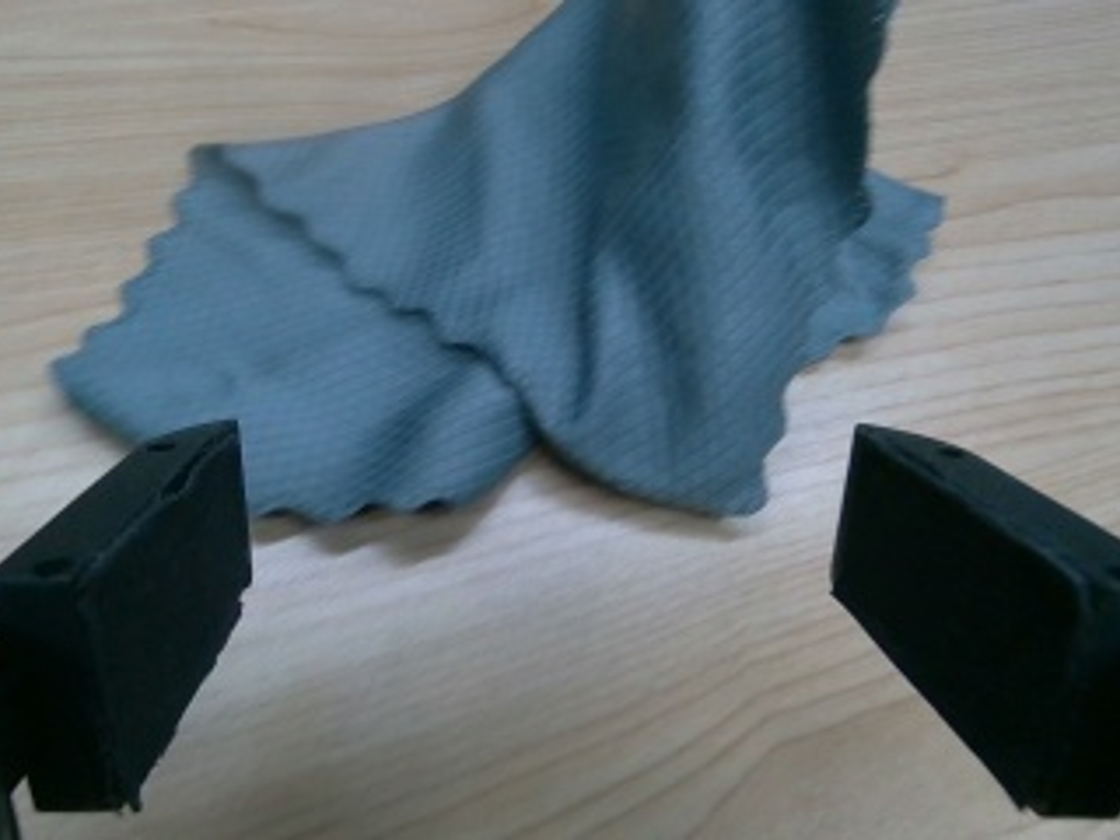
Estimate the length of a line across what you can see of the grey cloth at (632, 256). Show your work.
Actual size ≈ 18.2 cm
Opposite edges: (153, 265), (927, 252)
Size in pixels = √((927 - 153)² + (265 - 252)²) = 774 px
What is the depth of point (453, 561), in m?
0.135
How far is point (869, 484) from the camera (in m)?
0.085
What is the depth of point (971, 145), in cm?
21.5
